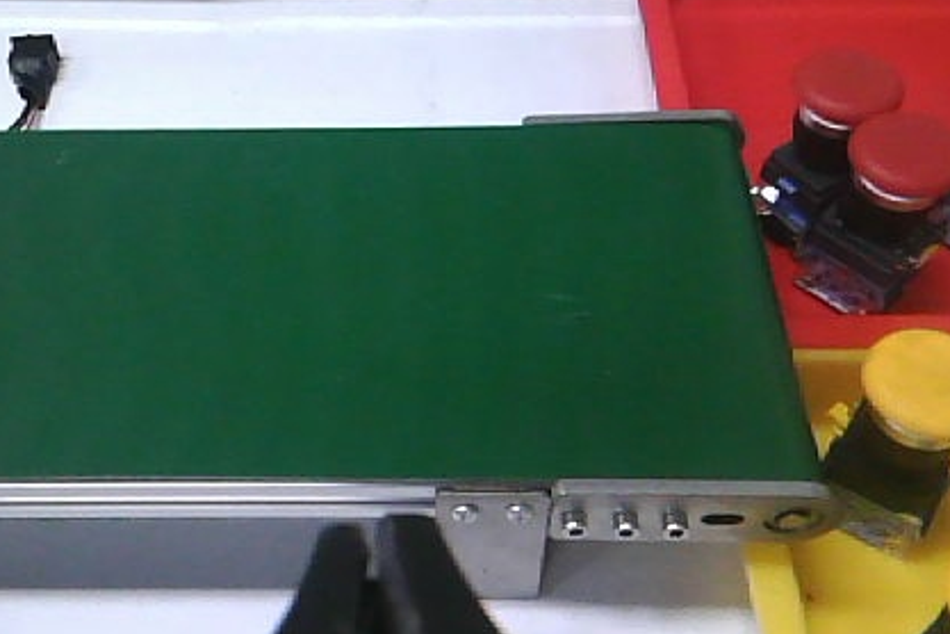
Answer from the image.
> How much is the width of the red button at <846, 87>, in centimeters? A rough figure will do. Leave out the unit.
4
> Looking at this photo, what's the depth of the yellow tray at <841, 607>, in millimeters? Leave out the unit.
362
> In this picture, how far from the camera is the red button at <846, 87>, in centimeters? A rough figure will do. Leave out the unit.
40
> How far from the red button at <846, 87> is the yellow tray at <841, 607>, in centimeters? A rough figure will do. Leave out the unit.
18
